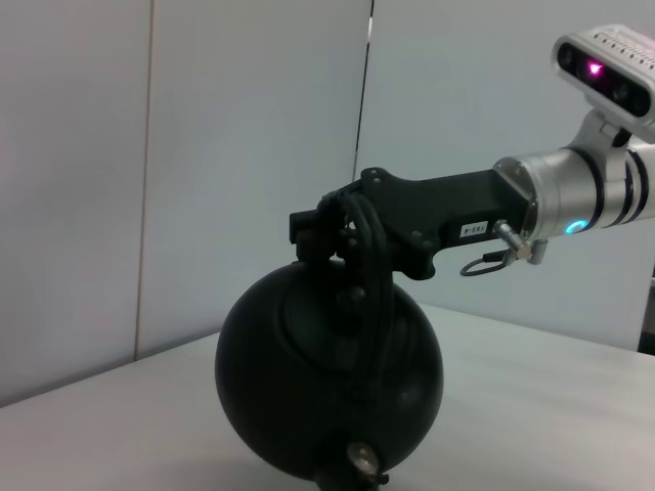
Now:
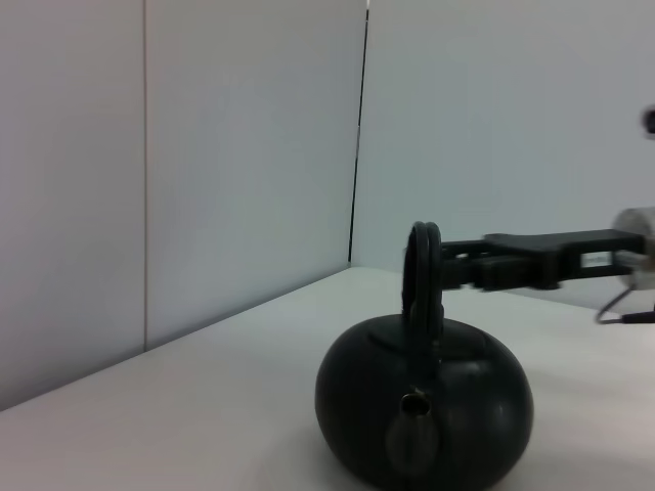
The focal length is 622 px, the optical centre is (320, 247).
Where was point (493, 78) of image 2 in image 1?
[487, 111]
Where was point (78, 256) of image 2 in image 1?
[74, 264]
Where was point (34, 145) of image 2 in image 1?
[38, 156]
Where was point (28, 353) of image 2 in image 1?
[20, 357]
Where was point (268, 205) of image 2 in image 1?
[263, 224]
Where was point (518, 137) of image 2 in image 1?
hidden
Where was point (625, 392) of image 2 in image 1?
[602, 420]
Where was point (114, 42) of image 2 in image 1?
[120, 62]
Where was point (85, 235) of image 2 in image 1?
[82, 245]
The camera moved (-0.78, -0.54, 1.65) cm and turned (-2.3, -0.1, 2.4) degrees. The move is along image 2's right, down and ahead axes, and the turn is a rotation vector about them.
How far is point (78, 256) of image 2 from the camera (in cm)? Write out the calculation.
In image 1: (74, 264)
Lens distortion: small
Corrected for the turn = (74, 264) rotated by (2.3, 0.1, -2.4) degrees = (76, 249)
Parallax in y = 249 - 256 = -7 px, too small to triangulate
Estimated depth ~ 49.9 cm
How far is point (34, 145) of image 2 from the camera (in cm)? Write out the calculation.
In image 1: (38, 156)
Lens distortion: small
Corrected for the turn = (38, 156) rotated by (2.3, 0.1, -2.4) degrees = (33, 142)
Parallax in y = 142 - 145 = -3 px, too small to triangulate
Estimated depth ~ 44.8 cm
